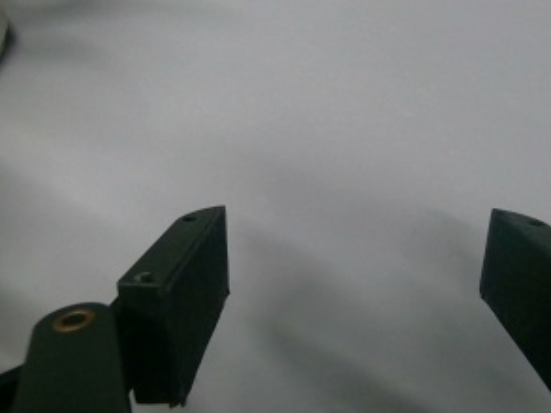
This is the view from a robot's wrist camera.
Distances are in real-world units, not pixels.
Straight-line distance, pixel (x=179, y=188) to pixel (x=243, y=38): 0.075 m.
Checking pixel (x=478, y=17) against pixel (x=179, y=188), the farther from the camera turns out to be pixel (x=478, y=17).
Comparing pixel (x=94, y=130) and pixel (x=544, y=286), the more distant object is pixel (x=94, y=130).
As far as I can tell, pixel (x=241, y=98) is 0.159 m from the camera.
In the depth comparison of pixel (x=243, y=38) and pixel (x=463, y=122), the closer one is pixel (x=463, y=122).
